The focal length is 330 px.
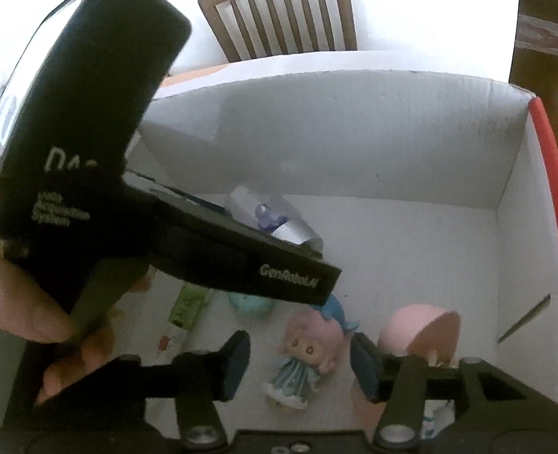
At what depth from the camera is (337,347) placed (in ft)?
0.577

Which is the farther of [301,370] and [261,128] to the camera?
[261,128]

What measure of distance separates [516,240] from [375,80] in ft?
0.406

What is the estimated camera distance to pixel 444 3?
743 mm

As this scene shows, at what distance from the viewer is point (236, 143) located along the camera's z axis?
23.6 cm

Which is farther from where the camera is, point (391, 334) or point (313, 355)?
point (313, 355)

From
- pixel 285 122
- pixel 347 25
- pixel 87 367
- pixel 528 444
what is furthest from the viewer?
pixel 347 25

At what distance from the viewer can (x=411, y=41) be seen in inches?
35.43

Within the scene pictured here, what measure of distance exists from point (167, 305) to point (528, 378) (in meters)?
0.251

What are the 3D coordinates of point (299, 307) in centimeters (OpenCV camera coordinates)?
(1.3, 5.4, 21.7)

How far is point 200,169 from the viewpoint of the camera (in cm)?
27.1

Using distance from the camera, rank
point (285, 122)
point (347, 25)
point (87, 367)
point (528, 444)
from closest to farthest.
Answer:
point (528, 444)
point (87, 367)
point (285, 122)
point (347, 25)

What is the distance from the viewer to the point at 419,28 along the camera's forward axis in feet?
2.784

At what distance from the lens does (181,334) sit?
0.220 metres

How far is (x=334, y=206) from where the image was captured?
0.831ft

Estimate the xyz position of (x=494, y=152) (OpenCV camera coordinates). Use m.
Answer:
(0.131, -0.050, 0.169)

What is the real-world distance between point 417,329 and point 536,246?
0.075m

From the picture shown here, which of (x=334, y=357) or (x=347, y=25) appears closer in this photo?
(x=334, y=357)

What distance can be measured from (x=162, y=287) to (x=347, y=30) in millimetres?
974

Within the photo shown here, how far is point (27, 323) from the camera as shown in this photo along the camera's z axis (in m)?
0.067

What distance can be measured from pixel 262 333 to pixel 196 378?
14.2cm

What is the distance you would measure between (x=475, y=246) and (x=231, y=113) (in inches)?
7.53

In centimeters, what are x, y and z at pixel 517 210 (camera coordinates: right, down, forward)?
(14.1, -1.4, 15.9)
